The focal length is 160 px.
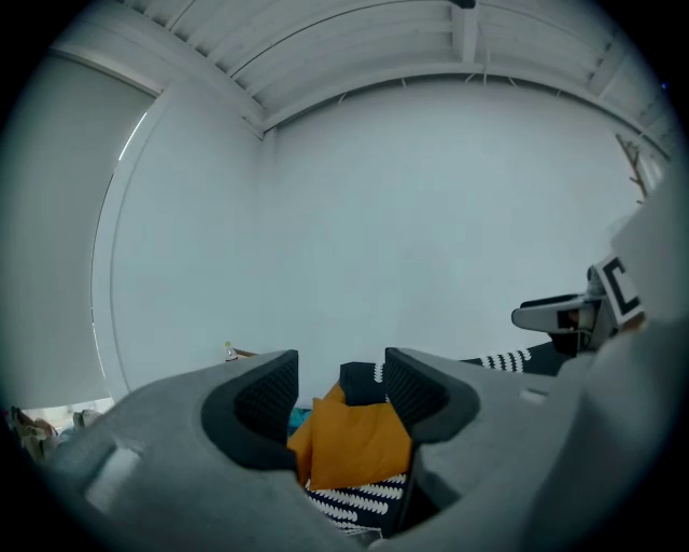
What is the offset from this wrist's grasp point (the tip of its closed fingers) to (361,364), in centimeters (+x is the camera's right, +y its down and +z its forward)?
(8.9, 48.7, 76.8)

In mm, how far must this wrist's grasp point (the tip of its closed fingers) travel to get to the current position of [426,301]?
824

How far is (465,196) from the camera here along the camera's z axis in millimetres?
747

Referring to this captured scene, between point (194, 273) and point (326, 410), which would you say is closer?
point (326, 410)

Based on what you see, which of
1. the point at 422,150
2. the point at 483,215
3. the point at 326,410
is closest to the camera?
the point at 326,410

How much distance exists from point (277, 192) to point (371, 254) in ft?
3.125

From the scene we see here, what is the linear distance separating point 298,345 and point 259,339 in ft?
1.023

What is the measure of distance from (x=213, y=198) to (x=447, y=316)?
1.573m

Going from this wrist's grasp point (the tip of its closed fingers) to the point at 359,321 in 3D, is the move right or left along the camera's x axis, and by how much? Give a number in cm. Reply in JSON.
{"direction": "right", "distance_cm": 7.6}

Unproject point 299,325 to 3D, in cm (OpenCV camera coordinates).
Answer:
(-30.7, 35.6, 106.3)

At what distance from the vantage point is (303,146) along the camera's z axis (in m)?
1.157

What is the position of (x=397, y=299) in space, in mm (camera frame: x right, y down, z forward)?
(291, 143, 860)

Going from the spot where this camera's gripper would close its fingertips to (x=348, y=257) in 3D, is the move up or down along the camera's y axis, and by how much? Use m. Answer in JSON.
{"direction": "up", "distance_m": 0.150}

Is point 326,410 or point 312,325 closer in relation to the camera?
point 326,410

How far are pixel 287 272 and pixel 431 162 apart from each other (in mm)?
1192

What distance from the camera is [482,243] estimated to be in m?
0.711

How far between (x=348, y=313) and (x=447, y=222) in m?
0.766

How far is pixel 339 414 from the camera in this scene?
561 millimetres

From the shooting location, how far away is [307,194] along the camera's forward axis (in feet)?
3.608

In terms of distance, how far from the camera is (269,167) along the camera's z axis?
119.6cm

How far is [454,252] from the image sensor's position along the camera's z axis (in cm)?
76.6

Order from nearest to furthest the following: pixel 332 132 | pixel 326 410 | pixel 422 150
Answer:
pixel 326 410
pixel 422 150
pixel 332 132

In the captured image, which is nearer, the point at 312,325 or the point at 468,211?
the point at 468,211

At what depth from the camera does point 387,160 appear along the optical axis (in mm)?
912

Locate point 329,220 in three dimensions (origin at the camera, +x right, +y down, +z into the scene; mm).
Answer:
(-96, -343, 1025)

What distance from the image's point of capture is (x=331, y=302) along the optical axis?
3.257 ft

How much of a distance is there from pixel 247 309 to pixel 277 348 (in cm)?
37.4
